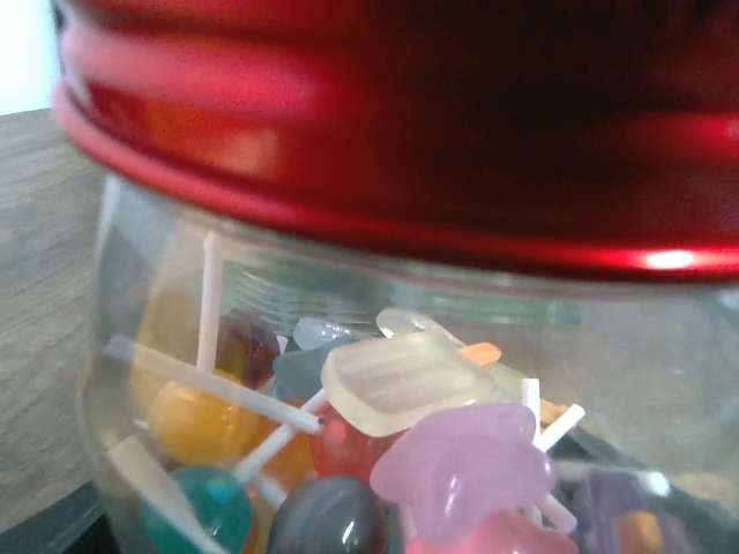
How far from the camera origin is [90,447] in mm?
138

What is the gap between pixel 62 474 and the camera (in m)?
0.13

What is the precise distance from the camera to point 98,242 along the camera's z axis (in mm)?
244

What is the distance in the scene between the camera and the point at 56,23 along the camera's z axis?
0.52 m

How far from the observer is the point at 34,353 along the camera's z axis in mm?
168

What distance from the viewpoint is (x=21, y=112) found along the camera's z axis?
45.3cm

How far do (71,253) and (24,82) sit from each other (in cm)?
40.5

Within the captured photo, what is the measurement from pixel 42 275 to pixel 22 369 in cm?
7.0

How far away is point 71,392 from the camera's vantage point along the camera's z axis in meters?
0.15

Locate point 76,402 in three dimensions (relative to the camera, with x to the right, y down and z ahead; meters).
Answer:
(-0.101, 0.041, 0.152)

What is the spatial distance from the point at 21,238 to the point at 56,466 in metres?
0.16

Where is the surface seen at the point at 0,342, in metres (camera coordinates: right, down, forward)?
(-0.142, 0.023, 0.170)

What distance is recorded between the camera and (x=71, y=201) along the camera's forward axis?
28.8cm

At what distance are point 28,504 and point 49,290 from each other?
114 millimetres

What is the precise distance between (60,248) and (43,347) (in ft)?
0.29

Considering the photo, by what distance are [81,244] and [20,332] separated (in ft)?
0.26

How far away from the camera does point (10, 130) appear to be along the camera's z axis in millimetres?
396

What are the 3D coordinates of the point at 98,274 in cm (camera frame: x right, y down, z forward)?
(-13.4, -0.3, 21.8)
